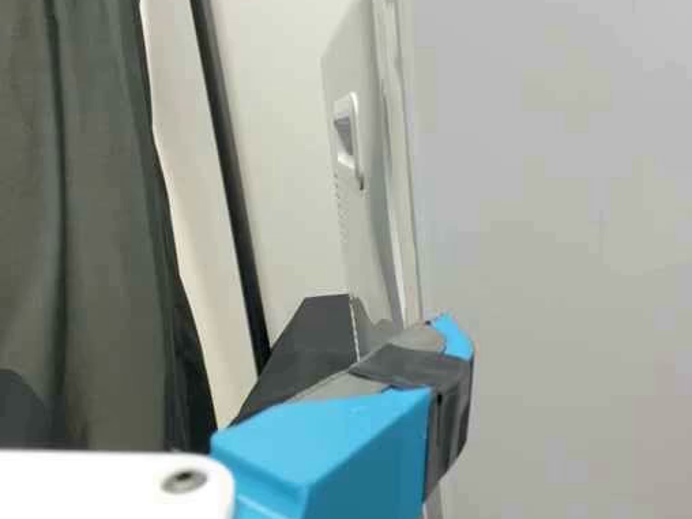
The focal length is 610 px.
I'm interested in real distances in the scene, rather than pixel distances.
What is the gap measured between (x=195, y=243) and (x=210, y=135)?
15.2cm

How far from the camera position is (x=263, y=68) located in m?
0.80

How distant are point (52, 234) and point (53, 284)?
0.06 metres

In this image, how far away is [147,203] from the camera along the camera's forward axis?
76.0 cm

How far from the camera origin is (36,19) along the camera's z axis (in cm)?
73.3

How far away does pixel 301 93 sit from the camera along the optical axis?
793 millimetres

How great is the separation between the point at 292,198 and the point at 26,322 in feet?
1.13

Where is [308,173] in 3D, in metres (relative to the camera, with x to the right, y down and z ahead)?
(-0.050, -0.114, 0.812)

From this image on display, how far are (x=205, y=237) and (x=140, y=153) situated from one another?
6.09 inches

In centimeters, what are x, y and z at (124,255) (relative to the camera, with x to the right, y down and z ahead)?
(-26.6, -0.5, 74.7)

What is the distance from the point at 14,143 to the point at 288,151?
314mm

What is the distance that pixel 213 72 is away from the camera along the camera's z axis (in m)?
0.81

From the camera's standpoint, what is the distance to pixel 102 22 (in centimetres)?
73.9

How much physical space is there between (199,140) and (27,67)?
209 mm

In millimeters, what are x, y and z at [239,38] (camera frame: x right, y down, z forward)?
(-137, -284, 797)

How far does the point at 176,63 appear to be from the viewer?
821mm

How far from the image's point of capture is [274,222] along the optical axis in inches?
32.92

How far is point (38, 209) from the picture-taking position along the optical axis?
0.71 m
